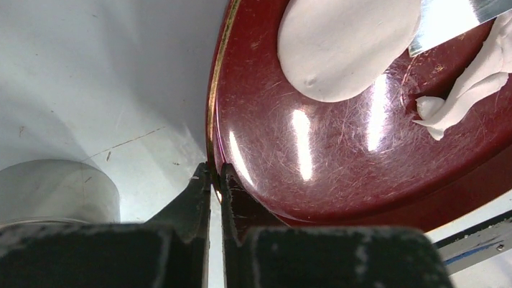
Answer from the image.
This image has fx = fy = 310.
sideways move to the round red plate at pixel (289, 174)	4.3 centimetres to the right.
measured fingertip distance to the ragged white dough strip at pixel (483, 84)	16.3 centimetres.
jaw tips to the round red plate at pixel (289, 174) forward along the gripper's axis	1.9 centimetres.
